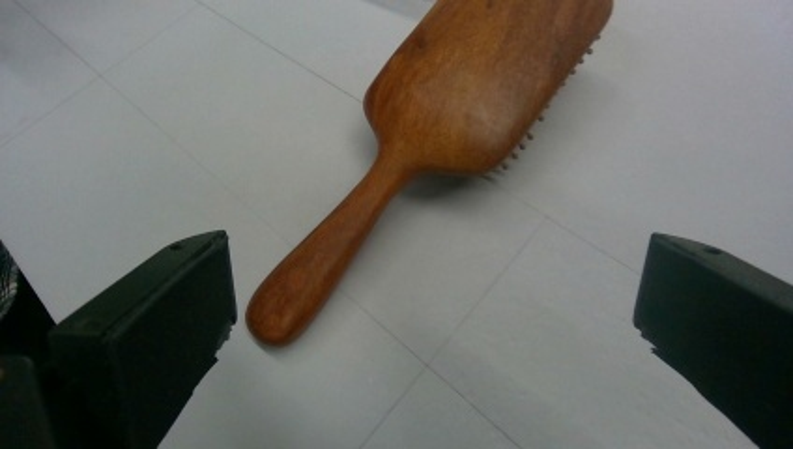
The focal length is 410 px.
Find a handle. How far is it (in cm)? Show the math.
Location: (290, 296)
Opposite edges: (256, 337), (401, 168)
Size in the image = sqrt((401 - 256)^2 + (337 - 168)^2) = 223 px
Physical size: about 10.0 cm
Depth = focal length * physical size / size in the image = 410 * 10.0 / 223 = 18.4 cm
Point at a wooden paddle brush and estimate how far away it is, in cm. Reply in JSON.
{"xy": [470, 79], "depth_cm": 18.9}
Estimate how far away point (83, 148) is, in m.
0.261
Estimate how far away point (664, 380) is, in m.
0.164
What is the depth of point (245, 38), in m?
0.290
